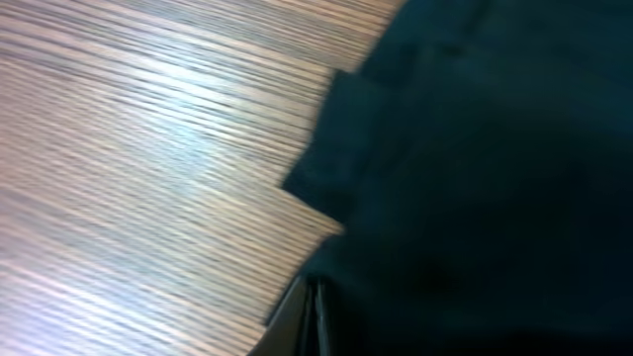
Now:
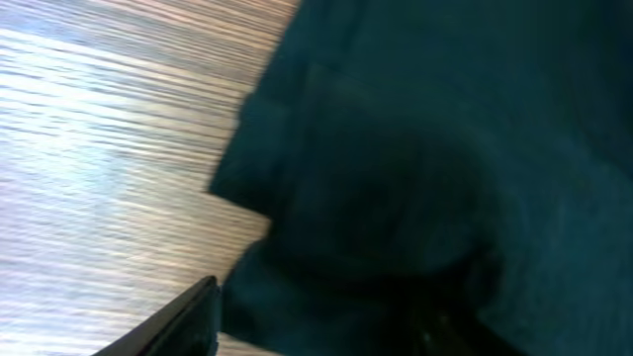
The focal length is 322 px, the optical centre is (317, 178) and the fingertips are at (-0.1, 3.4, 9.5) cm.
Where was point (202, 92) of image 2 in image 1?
[294, 78]
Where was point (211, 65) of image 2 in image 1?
[307, 49]
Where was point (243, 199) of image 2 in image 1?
[320, 201]
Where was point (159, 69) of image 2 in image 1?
[254, 51]
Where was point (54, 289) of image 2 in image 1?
[129, 260]
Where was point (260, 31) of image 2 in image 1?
[369, 13]
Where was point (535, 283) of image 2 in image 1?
out of view
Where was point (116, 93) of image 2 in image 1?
[210, 73]
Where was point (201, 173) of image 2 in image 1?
[279, 165]
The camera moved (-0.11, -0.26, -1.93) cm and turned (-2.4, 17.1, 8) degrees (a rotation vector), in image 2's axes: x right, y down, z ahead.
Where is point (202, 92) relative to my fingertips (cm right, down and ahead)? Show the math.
Same point in image 1: (294, 78)
Lens distortion: small
Without the rotation = (294, 78) rotated by (2.4, -17.1, -8) degrees = (175, 66)
Disparity in x = 175 − 202 = -27 px
Pixels from centre = 175 − 317 = -142 px
Depth = (focal length × move right − pixels from centre × move ahead) ÷ disparity = (322 × (-0.11) − (-142) × (-1.93)) ÷ (-27) = (-35.42 − 274.06) ÷ (-27) = -309.48 ÷ (-27) = 11.5 cm
Right of the camera = (x − centre x) × depth ÷ focal length = (202 − 317) × 11.5 ÷ 322 = -4.1 cm
Down from the camera = (y − centre y) × depth ÷ focal length = (92 − 178) × 11.5 ÷ 322 = -3.1 cm
Offset = (right, down, depth) − fingertips = (-4.1, -3.1, 11.5) − (-0.1, 3.4, 9.5) = (-4.0, -6.5, 2.0) cm
Between the fingers? no
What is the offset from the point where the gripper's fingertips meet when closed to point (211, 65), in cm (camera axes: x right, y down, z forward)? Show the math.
Same point in image 1: (307, 49)
Lens distortion: small
Without the rotation = (307, 49) rotated by (2.4, -17.1, -8) degrees = (185, 34)
Disparity in y = 34 − 65 = -31 px
Pixels from centre = 34 − 178 = -144 px
Depth = (focal length × move down − pixels from centre × move ahead) ÷ disparity = (322 × (-0.26) − (-144) × (-1.93)) ÷ (-31) = (-83.72 − 277.92) ÷ (-31) = -361.64 ÷ (-31) = 11.7 cm
Right of the camera = (x − centre x) × depth ÷ focal length = (211 − 317) × 11.7 ÷ 322 = -3.9 cm
Down from the camera = (y − centre y) × depth ÷ focal length = (65 − 178) × 11.7 ÷ 322 = -4.1 cm
Offset = (right, down, depth) − fingertips = (-3.9, -4.1, 11.7) − (-0.1, 3.4, 9.5) = (-3.8, -7.5, 2.2) cm
Between the fingers? no
